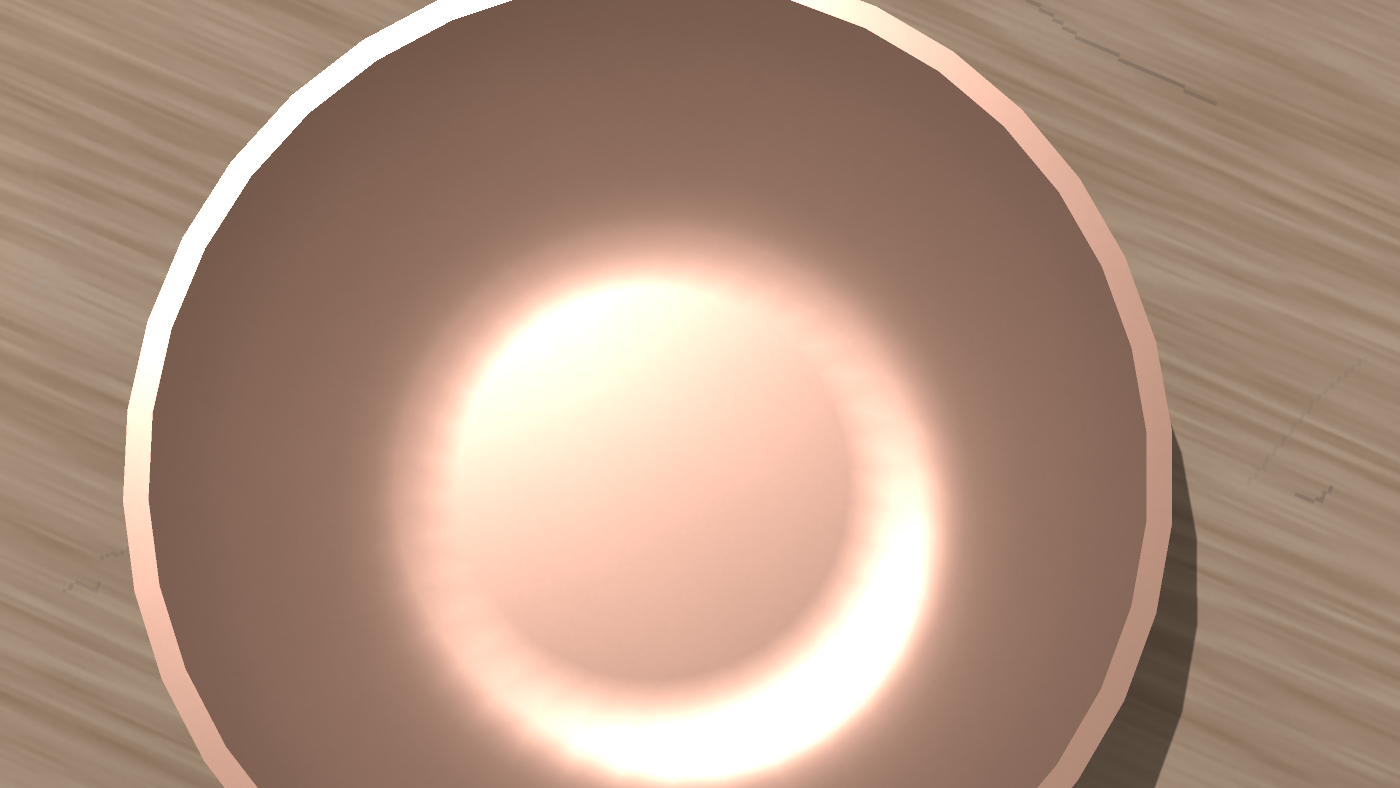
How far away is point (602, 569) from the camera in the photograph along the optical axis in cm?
31.0

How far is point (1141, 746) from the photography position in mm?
311

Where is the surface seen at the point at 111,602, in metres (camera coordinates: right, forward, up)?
(-0.075, 0.314, -0.027)

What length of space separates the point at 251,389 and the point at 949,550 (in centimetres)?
8.9

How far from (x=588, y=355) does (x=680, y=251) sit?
0.02 metres

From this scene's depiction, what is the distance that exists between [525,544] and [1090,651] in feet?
0.24

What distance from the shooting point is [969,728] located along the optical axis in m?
0.30

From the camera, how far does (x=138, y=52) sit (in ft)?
1.06

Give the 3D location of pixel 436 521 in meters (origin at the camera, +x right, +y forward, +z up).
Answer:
(-0.033, 0.311, -0.016)

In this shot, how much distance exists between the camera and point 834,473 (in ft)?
1.02

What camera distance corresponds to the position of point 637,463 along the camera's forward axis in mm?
312

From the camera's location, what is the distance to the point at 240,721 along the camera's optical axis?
0.29 m

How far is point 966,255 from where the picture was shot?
1.006 feet

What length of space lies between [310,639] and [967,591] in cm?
8.1

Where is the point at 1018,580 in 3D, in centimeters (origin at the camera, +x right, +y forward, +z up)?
(3.9, 30.3, -2.3)

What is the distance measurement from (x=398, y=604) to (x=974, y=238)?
85 mm

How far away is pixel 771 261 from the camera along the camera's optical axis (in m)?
0.32
